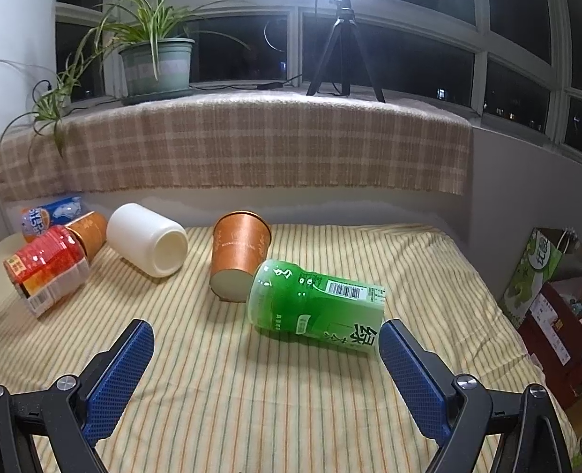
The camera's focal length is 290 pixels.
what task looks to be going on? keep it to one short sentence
an open gripper seems to be getting ready to pick up or tidy something on the table.
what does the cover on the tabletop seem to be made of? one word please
fabric
please estimate depth for the white cup seen at column 148, row 239
290 millimeters, roughly.
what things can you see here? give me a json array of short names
["green can", "brown cup", "white cup", "red can", "orange-brown cup", "blue can or bottle", "striped tablecloth", "potted plant", "tripod", "plaid cloth", "windows", "boxes", "gripper fingers"]
